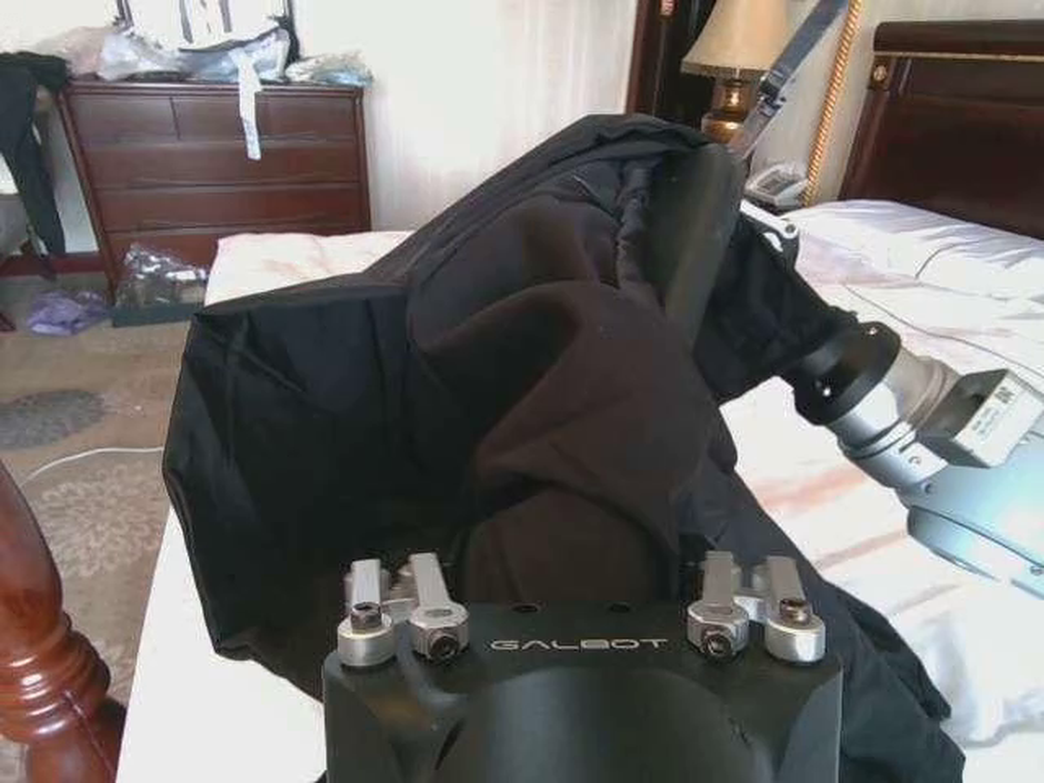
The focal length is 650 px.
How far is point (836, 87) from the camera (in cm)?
238.3
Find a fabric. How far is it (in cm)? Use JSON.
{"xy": [49, 72], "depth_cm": 236.2}
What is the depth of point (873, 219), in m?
1.923
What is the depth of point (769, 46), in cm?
236.0
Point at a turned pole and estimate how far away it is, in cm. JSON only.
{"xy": [56, 708], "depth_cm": 68.5}
